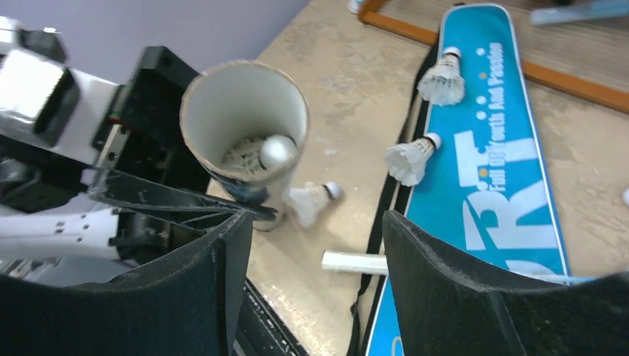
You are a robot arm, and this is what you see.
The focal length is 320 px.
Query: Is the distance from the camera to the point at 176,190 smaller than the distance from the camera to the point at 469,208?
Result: Yep
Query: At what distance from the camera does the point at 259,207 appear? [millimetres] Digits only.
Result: 246
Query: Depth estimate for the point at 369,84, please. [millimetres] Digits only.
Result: 591
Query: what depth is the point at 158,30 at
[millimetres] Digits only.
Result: 609
